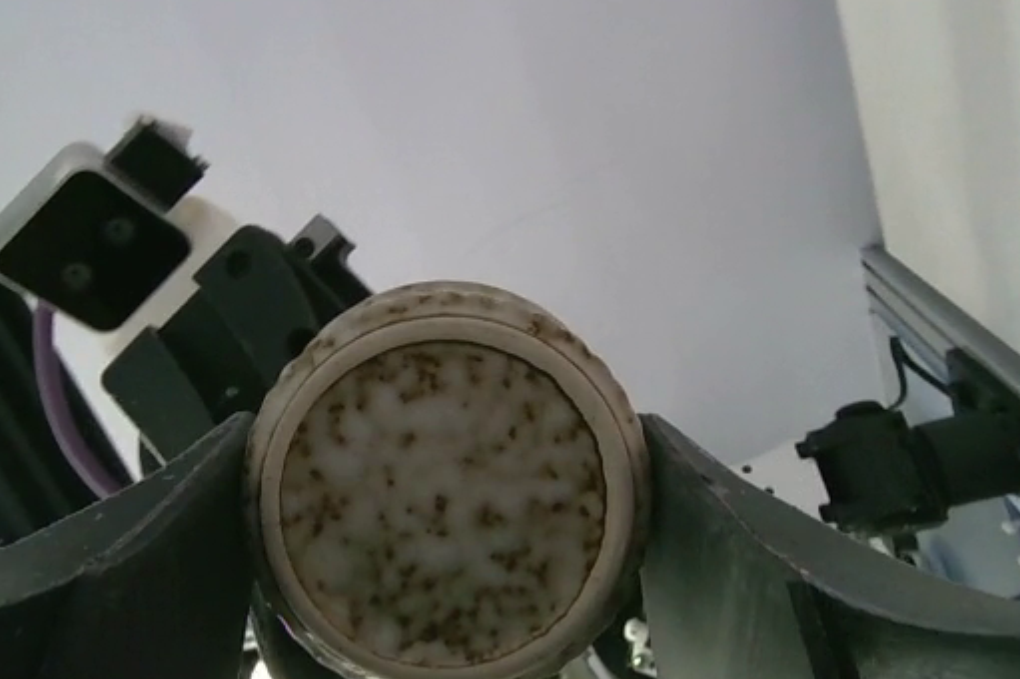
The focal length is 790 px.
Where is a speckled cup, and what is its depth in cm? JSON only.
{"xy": [446, 480], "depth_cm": 12.1}
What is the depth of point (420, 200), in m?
0.839
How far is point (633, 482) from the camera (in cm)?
12.2
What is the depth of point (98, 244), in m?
0.226
